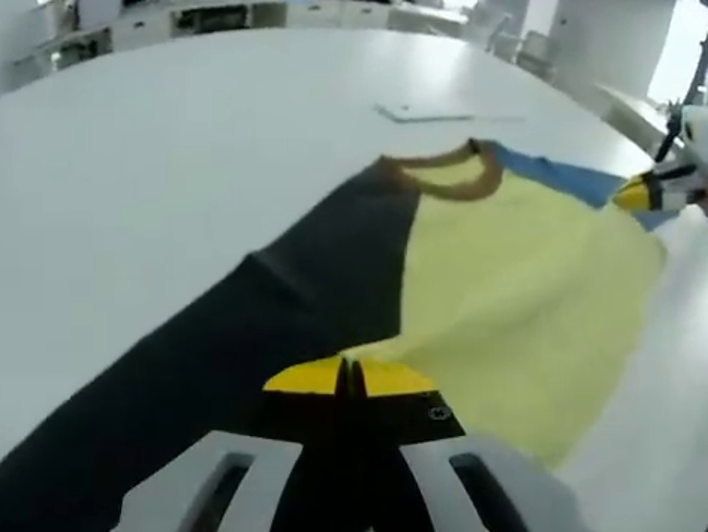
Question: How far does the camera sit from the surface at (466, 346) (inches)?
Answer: That's 6.3 inches.

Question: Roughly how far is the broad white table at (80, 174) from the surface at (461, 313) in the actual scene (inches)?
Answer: I get 12.9 inches.

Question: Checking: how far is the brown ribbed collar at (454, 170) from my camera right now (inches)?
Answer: 10.7 inches from the camera.

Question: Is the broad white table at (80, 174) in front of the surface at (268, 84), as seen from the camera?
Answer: Yep.

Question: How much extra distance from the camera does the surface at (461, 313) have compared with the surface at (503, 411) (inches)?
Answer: Something like 1.4 inches.

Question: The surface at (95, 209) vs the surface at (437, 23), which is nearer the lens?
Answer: The surface at (95, 209) is nearer.

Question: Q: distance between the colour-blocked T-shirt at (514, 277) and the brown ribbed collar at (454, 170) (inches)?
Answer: About 4.9 inches.

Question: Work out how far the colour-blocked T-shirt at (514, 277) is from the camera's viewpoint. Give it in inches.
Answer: Maybe 7.7 inches.

